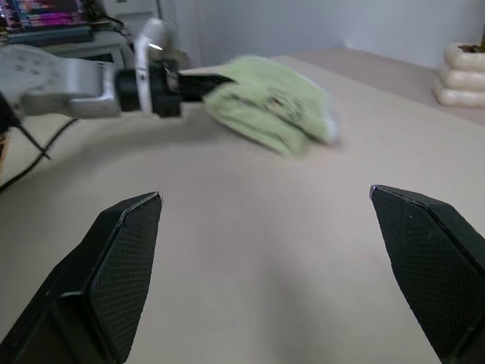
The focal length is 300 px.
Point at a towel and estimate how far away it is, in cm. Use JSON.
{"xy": [273, 106], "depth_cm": 35.3}
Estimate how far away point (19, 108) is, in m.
0.28
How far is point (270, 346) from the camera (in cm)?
17.0
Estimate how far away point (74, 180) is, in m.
0.34
